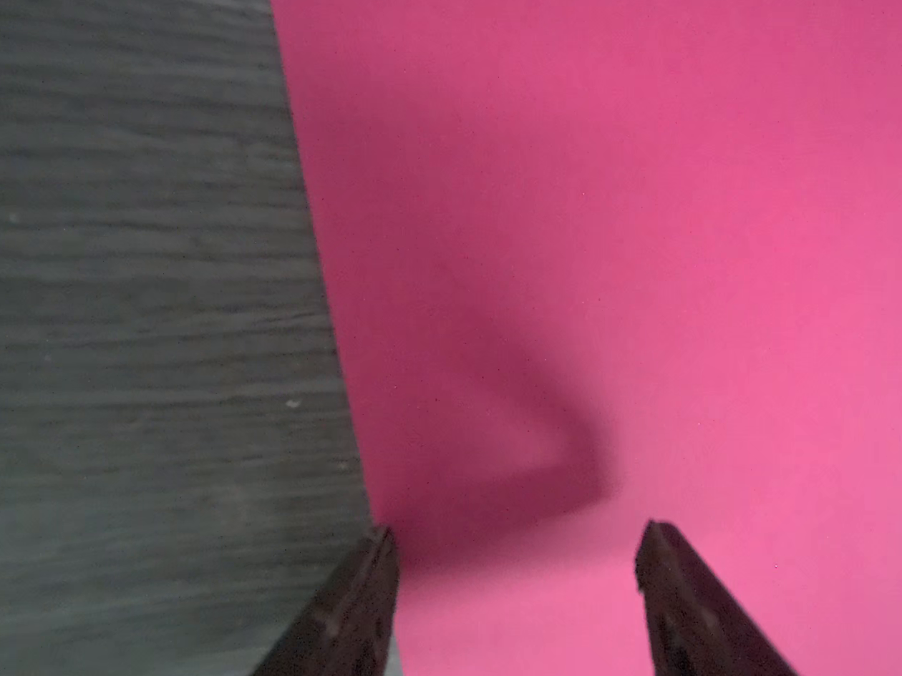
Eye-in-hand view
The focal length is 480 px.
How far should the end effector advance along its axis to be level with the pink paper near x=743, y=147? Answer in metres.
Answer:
0.039 m.
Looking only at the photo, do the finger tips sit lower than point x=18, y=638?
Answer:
No.
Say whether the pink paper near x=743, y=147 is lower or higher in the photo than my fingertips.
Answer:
Higher.
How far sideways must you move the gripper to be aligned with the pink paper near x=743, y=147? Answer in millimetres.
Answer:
49 mm to the right.
